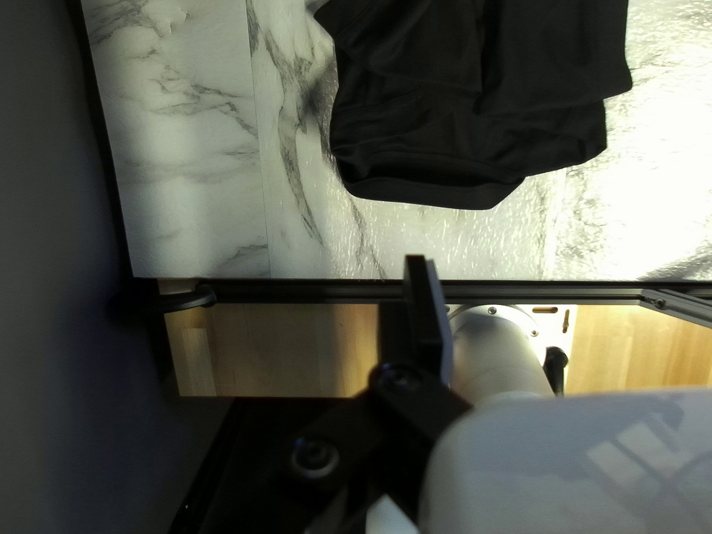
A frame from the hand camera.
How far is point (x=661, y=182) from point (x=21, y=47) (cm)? Best guess: 60.0 cm.
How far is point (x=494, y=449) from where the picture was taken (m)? Approximately 0.070 m.
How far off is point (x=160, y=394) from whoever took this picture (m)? Roughly 0.717 m.
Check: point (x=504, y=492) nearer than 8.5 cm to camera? yes
